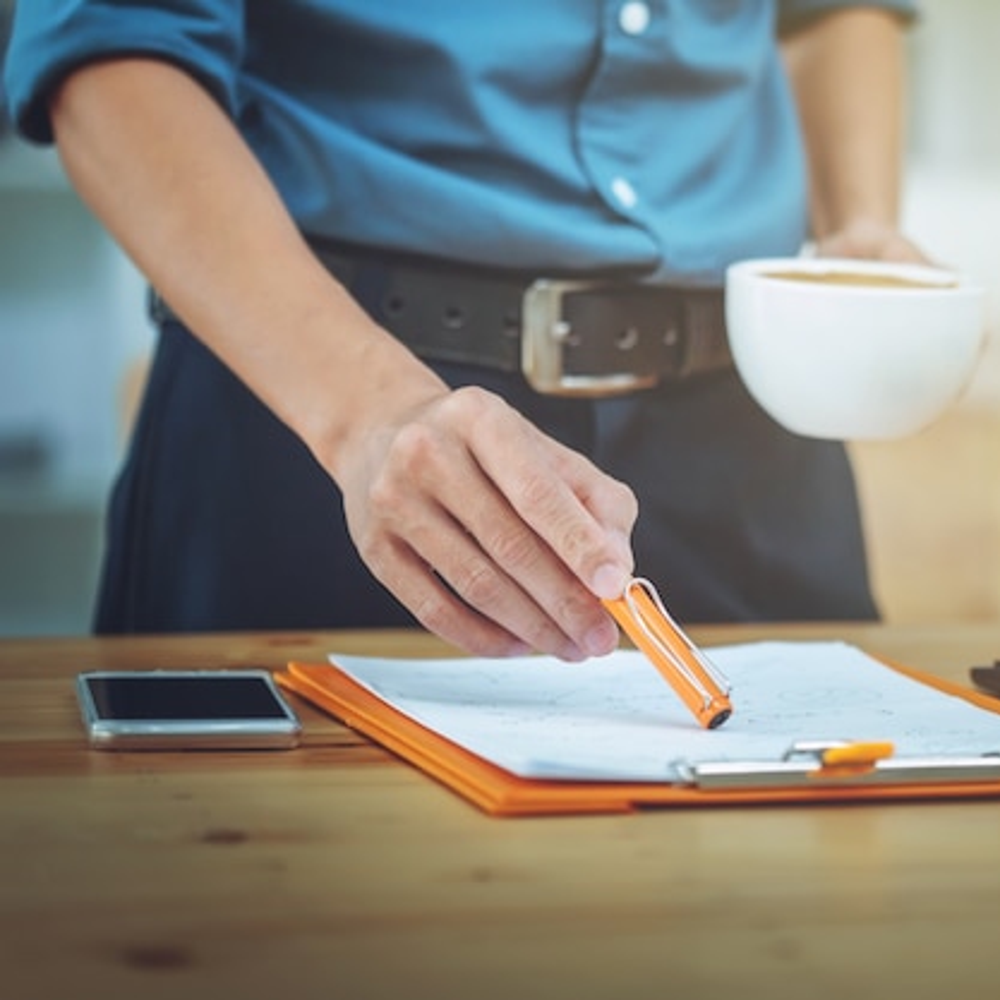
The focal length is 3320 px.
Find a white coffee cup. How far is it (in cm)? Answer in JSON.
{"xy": [852, 344], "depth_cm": 141.2}
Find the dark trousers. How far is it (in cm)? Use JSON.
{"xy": [305, 569], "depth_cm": 158.3}
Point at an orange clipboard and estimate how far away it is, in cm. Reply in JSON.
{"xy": [629, 799], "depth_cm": 108.8}
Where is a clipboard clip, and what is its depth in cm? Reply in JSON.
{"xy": [838, 768], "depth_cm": 111.1}
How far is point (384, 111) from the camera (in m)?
1.56
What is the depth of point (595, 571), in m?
1.20
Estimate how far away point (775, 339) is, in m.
1.43
